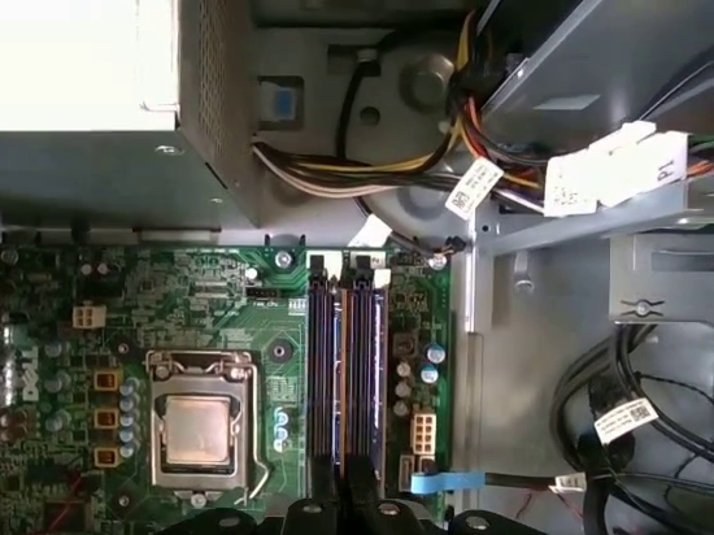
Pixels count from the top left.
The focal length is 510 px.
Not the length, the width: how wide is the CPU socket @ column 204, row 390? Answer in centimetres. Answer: 4.7
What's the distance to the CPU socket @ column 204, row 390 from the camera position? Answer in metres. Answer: 0.241
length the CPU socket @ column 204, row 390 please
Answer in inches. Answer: 2.6
